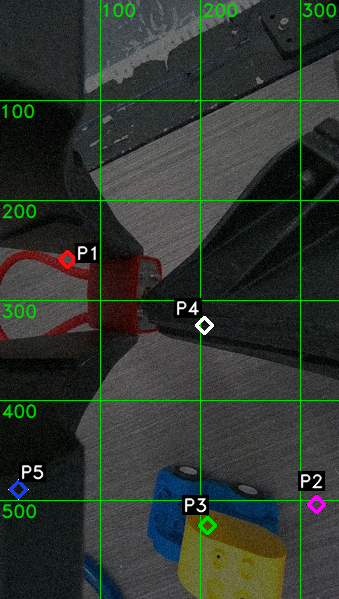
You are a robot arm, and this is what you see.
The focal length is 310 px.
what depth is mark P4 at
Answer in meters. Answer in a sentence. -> The camera's distance to mark P4 comes out to 0.099 m.
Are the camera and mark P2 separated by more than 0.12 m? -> yes
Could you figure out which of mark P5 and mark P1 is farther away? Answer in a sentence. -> From the camera's viewpoint, the farther of mark P5 and mark P1 is mark P1.
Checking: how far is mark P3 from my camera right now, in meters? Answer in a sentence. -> The distance from the camera to mark P3 is 0.195 m.
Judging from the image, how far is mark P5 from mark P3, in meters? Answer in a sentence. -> The distance separating mark P5 and mark P3 is roughly 0.212 m.
